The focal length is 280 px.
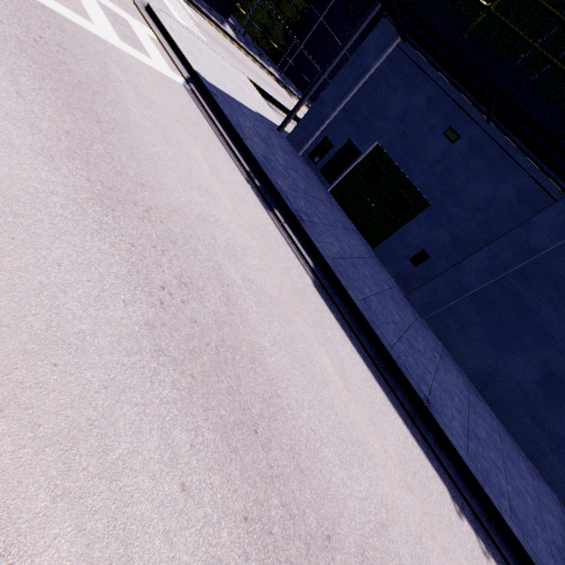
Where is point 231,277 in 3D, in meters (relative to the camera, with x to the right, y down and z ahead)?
(-0.78, -0.08, 4.37)

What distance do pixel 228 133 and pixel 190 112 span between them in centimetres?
113

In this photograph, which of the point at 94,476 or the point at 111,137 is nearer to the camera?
the point at 94,476

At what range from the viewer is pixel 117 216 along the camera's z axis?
354cm

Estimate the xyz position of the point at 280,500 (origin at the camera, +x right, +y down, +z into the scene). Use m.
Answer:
(-0.02, 2.17, 2.82)

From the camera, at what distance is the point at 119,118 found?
4.83 metres

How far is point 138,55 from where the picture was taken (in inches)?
276

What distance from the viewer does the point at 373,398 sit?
201 inches

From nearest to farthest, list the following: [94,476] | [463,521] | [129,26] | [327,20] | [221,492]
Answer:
[94,476] → [221,492] → [463,521] → [129,26] → [327,20]

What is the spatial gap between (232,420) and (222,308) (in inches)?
56.4

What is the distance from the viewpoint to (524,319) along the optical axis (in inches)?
324

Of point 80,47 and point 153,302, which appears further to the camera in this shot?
point 80,47

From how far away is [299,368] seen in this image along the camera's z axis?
420cm

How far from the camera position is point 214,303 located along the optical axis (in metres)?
3.79

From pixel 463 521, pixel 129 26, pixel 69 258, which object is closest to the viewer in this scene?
pixel 69 258

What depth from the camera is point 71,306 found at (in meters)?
2.56

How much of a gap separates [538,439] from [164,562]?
10769 millimetres

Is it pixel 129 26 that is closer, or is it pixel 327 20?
pixel 129 26

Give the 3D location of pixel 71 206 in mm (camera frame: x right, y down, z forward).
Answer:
(-2372, -857, 3170)

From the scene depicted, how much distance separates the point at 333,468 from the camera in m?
3.52

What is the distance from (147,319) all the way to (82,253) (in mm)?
944

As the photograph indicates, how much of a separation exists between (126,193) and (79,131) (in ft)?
3.82

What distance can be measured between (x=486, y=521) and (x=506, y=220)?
24.5 ft
